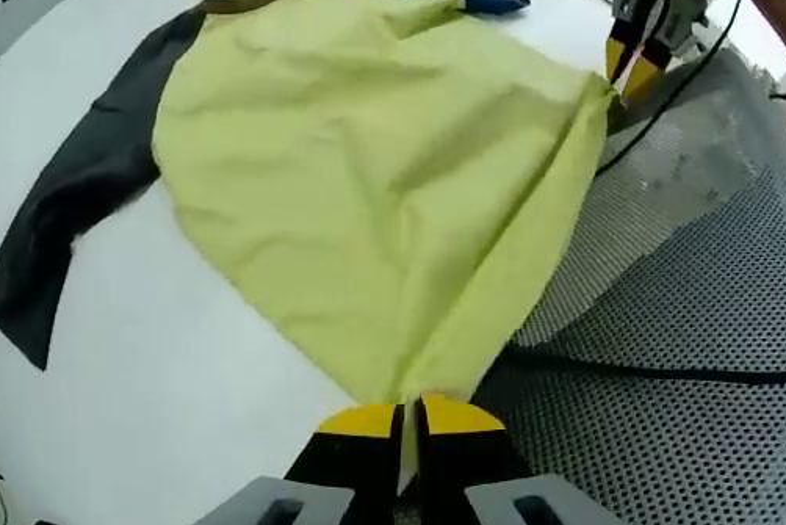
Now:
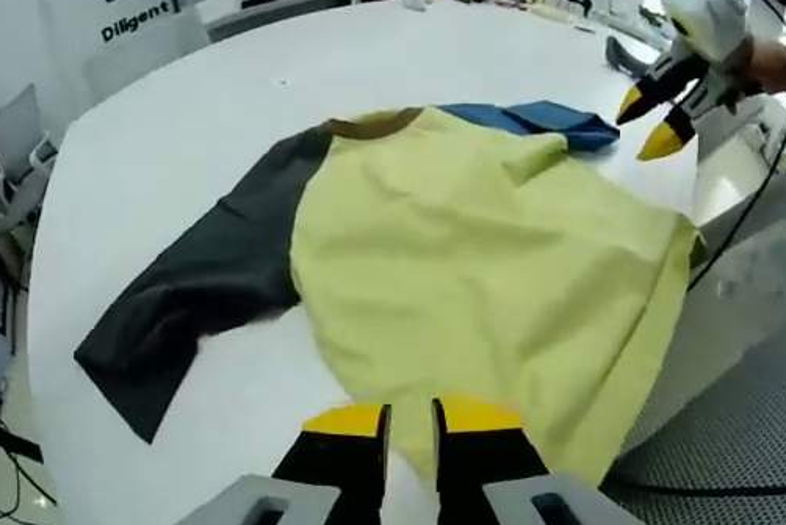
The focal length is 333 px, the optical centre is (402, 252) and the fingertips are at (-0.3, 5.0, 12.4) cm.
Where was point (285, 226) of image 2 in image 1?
[151, 106]
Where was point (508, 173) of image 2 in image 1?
[389, 25]
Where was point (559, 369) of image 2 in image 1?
[447, 205]
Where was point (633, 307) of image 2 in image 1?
[539, 145]
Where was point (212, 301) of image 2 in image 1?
[80, 199]
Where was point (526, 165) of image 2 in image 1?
[412, 18]
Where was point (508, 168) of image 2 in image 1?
[389, 20]
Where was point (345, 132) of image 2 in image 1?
[219, 9]
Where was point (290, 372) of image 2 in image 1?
[152, 251]
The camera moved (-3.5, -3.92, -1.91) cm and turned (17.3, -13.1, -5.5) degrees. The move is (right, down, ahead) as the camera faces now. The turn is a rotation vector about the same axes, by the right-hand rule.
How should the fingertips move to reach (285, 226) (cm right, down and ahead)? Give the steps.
Match in image 1: (151, 106)
Lens distortion: too large to triangulate
Depth by eye: about 26.0 cm
Right of the camera: about -9.6 cm
Down from the camera: about -2.2 cm
From the fingertips = (right, down, depth) - fingertips = (-9.6, -2.2, 26.0) - (-0.3, 5.0, 12.4) = (-9.3, -7.2, 13.6) cm
Would closing now pinch that exact spot? no
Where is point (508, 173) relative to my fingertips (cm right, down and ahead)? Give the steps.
Match in image 1: (389, 25)
Lens distortion: too large to triangulate
Depth by eye: about 29.7 cm
Right of the camera: about 10.0 cm
Down from the camera: about -7.5 cm
From the fingertips = (right, down, depth) - fingertips = (10.0, -7.5, 29.7) - (-0.3, 5.0, 12.4) = (10.3, -12.5, 17.3) cm
Would closing now pinch that exact spot? no
